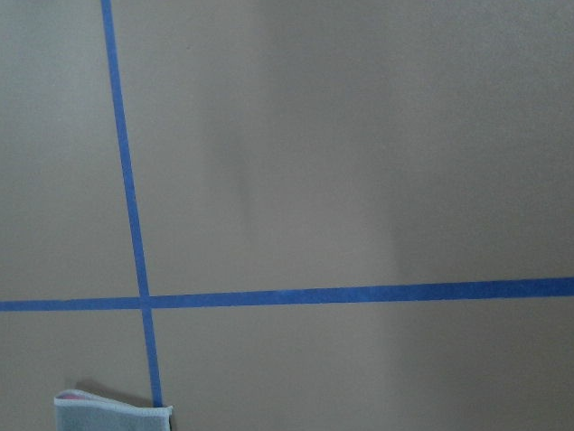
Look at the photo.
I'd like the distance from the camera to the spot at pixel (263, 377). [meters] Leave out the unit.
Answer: 0.296
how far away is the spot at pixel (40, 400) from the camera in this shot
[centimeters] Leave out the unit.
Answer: 39.9
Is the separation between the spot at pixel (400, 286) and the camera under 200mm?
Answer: No
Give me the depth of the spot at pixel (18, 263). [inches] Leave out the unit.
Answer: 15.9
